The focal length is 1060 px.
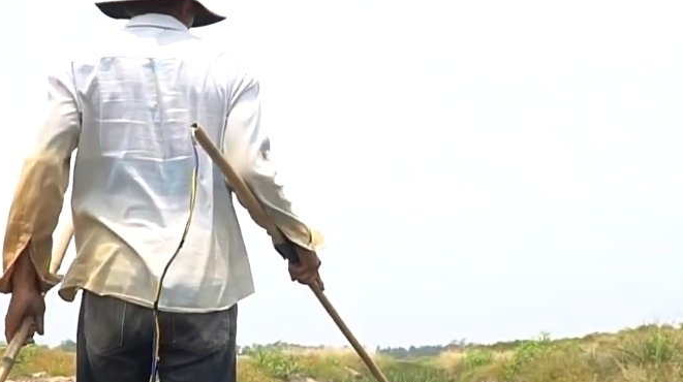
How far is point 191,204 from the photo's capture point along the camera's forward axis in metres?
3.01

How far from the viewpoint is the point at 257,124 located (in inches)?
125

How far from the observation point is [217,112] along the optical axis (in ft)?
10.4

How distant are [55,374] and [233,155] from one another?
13796mm

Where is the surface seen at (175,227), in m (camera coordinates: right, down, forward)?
(-0.47, 0.11, 3.02)

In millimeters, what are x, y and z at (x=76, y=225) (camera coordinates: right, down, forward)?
(-770, 103, 3109)

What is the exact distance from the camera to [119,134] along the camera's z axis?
3085 mm

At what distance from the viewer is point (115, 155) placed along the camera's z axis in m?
3.08

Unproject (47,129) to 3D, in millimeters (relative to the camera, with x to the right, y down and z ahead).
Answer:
(-829, -170, 3029)

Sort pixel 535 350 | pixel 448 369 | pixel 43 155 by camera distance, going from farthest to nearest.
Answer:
pixel 448 369, pixel 535 350, pixel 43 155

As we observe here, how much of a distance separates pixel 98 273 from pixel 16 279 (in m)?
0.24

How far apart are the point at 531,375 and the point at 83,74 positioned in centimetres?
1513

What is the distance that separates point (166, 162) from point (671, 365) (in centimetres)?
1009

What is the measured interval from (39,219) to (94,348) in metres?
0.40

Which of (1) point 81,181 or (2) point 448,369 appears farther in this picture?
(2) point 448,369

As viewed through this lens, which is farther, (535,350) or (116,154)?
(535,350)

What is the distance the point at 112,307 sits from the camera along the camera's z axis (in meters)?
3.00

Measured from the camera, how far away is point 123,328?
3.00 meters

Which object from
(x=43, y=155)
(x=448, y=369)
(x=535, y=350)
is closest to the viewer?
(x=43, y=155)

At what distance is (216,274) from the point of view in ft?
9.96

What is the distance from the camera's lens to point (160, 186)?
3.07 meters

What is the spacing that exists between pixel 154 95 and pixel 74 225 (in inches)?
17.5
